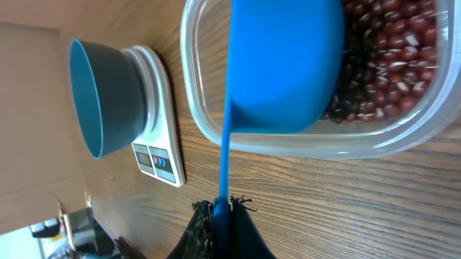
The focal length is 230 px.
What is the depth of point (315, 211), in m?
0.202
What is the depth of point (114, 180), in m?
0.677
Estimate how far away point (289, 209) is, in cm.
22.3
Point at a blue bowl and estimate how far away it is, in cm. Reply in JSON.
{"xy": [108, 91], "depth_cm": 27.3}
